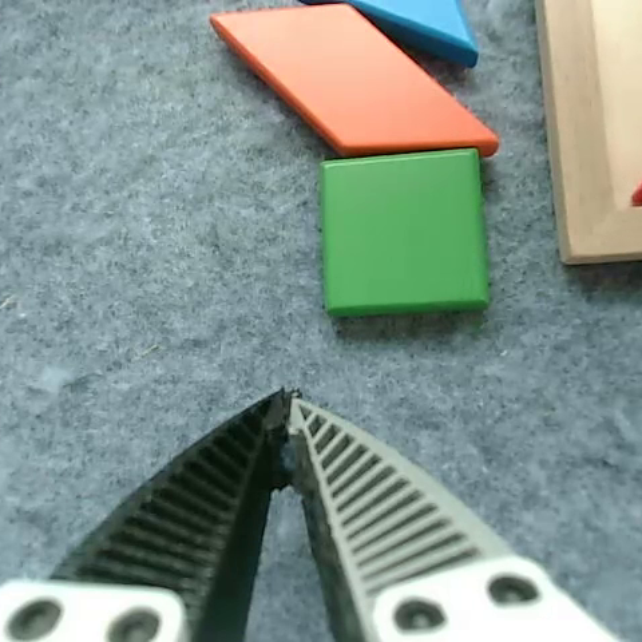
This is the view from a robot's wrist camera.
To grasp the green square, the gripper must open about 34 millimeters.
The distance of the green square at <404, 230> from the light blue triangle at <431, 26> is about 47 millimeters.
